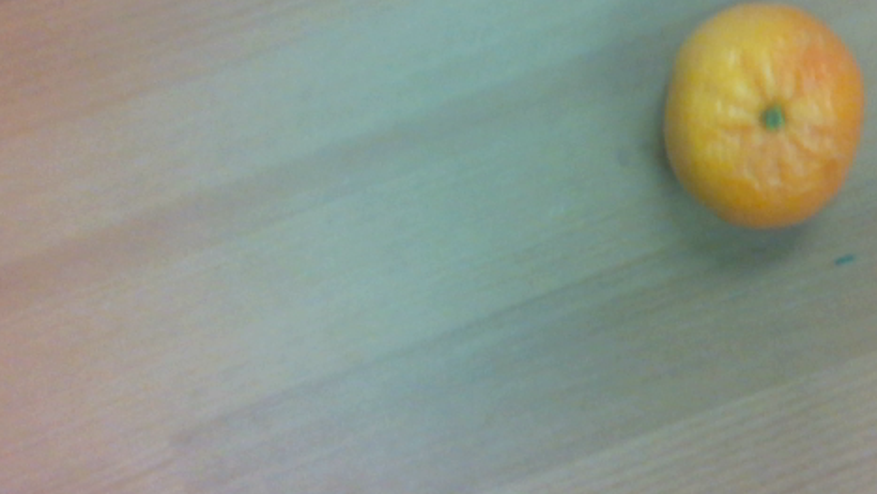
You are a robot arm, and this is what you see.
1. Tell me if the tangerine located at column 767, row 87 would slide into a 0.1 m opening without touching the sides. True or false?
true
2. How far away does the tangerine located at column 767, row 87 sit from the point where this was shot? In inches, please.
10.9 in
